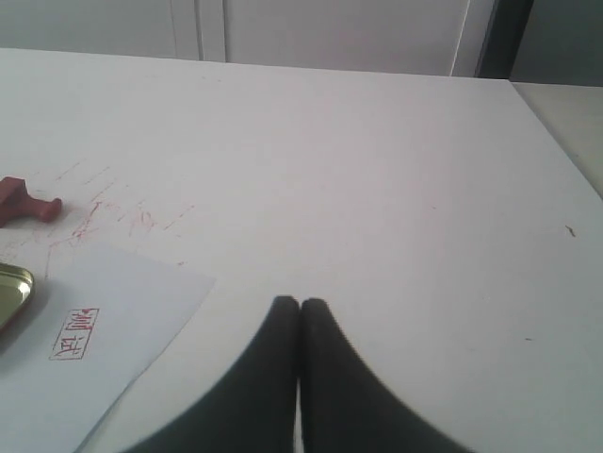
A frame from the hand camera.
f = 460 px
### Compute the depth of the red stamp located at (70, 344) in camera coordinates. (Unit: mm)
294 mm

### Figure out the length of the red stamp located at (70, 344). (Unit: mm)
37 mm

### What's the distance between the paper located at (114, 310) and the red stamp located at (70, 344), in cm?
3.3 cm

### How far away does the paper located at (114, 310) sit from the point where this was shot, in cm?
31.5 cm

